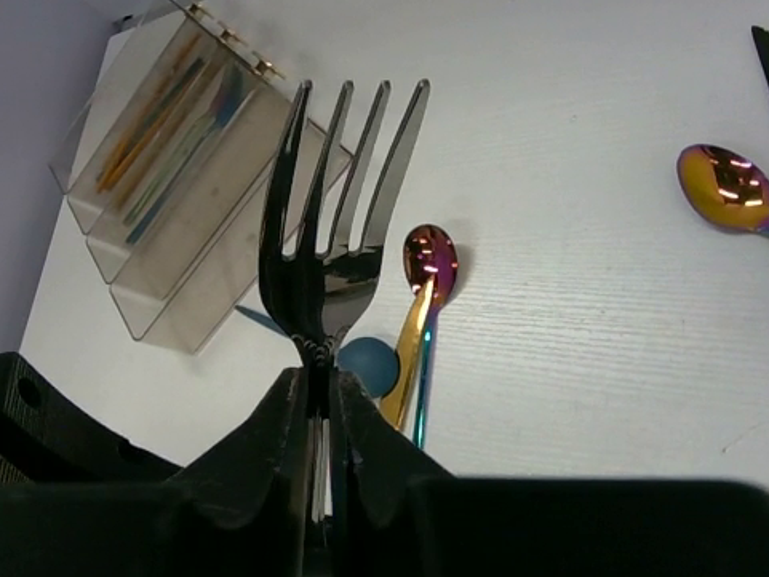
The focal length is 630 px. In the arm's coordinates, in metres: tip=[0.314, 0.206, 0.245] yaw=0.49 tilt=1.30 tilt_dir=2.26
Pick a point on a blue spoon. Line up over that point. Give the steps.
Blue spoon: pixel (368, 362)
Where the gripper would land: (317, 383)
Offset right in the image ≈ -0.130 m (as if seen from straight overhead; perspective puts the point's pixel right of the landing spot)
Offset up in the image ≈ 0.077 m
Image right, in the arm's axes = (cos(yaw), sin(yaw)) = (cos(0.49), sin(0.49)) = (0.882, 0.471)
Image up, in the arm's axes = (-sin(yaw), cos(yaw)) = (-0.471, 0.882)
Move = offset right × image right + offset up × image up = -0.130 × (0.882, 0.471) + 0.077 × (-0.471, 0.882) = (-0.151, 0.007) m
New position = tip + move = (0.314, 0.206) + (-0.151, 0.007) = (0.163, 0.213) m
Distance to move = √((-0.151)² + 0.007²) = 0.151 m
Lined up before the move (within 0.02 m)? 0.151 ≥ 0.02, so no
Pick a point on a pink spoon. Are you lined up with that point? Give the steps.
Pink spoon: pixel (430, 262)
Where the gripper would land: (317, 383)
Offset right in the image ≈ -0.076 m (as if seen from straight overhead; perspective puts the point's pixel right of the landing spot)
Offset up in the image ≈ 0.131 m
Image right, in the arm's axes = (cos(yaw), sin(yaw)) = (cos(0.49), sin(0.49)) = (0.882, 0.471)
Image up, in the arm's axes = (-sin(yaw), cos(yaw)) = (-0.471, 0.882)
Move = offset right × image right + offset up × image up = -0.076 × (0.882, 0.471) + 0.131 × (-0.471, 0.882) = (-0.129, 0.080) m
New position = tip + move = (0.314, 0.206) + (-0.129, 0.080) = (0.185, 0.286) m
Distance to move = √((-0.129)² + 0.080²) = 0.152 m
Lined up (within 0.02 m)? 0.152 ≥ 0.02, so no
